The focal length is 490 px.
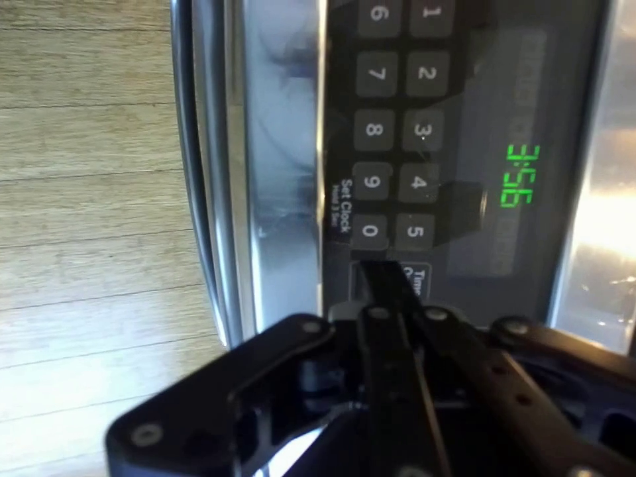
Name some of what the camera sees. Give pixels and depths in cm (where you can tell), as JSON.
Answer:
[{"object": "partly covered Time button", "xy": [417, 277]}, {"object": "green clock display", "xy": [521, 176], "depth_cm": 18.4}]

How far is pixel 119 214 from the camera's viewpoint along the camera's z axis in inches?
40.00

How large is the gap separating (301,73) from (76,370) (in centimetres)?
113.7

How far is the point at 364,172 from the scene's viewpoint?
0.590ft

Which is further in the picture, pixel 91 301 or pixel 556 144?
pixel 91 301

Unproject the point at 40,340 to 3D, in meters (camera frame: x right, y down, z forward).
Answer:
(-0.615, 0.225, 1.040)

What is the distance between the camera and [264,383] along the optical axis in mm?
99

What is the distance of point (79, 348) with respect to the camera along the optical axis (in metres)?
1.08

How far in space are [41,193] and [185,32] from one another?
0.60m

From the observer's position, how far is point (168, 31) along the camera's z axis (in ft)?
3.07

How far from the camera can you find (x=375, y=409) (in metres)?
0.09

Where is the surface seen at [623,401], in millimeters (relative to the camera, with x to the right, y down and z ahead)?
(61, 33, 102)

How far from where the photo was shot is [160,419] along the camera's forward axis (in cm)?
8.7

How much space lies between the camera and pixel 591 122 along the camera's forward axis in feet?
0.57

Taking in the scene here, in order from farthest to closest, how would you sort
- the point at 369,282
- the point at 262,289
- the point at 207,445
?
1. the point at 262,289
2. the point at 369,282
3. the point at 207,445

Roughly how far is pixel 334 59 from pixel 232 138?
2.04 inches

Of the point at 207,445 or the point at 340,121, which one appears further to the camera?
the point at 340,121

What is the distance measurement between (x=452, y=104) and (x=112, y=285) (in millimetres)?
1032
